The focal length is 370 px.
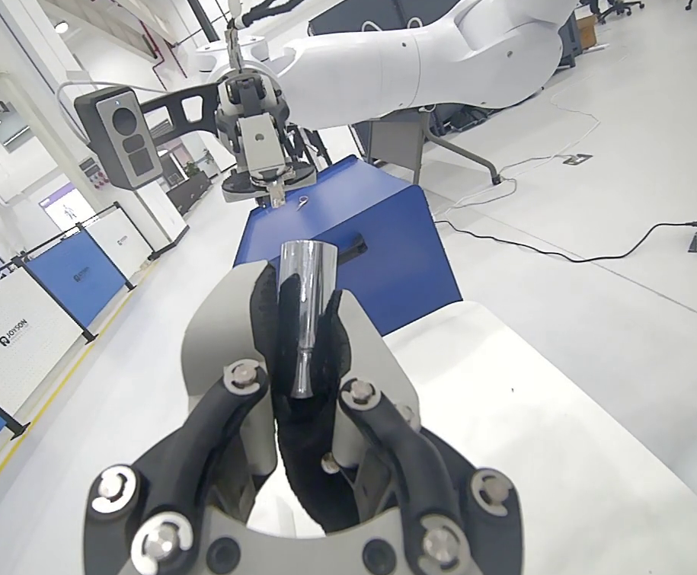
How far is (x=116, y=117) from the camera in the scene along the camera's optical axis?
0.236 metres

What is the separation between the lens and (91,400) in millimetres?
2550

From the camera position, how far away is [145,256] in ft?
18.940

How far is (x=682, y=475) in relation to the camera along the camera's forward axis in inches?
33.77

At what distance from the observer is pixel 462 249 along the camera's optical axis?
2.143 metres

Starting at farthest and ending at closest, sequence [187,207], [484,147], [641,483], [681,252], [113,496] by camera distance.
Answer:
[187,207], [484,147], [681,252], [641,483], [113,496]

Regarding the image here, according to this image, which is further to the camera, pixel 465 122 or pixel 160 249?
pixel 160 249

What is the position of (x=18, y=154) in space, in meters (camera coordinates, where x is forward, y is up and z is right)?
(5.336, 2.251, -5.460)

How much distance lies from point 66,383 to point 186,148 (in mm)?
5638

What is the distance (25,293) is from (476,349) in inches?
171.31

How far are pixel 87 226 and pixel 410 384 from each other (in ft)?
19.177

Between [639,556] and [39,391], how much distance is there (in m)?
4.130

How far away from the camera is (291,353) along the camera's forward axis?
0.357ft

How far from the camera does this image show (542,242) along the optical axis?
1877 mm

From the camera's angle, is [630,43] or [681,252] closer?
[681,252]

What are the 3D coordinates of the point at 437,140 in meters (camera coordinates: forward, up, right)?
(2.427, 0.941, 0.568)

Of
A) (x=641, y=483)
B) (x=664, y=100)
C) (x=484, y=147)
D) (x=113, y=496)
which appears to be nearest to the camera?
(x=113, y=496)

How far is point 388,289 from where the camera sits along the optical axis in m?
0.748

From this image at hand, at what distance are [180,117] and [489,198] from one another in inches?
98.95

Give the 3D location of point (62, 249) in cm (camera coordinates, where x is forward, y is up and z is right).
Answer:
(400.2, 47.5, -345.3)

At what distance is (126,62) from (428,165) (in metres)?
6.513

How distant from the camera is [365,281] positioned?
28.78 inches

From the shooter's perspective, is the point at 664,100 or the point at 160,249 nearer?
the point at 664,100
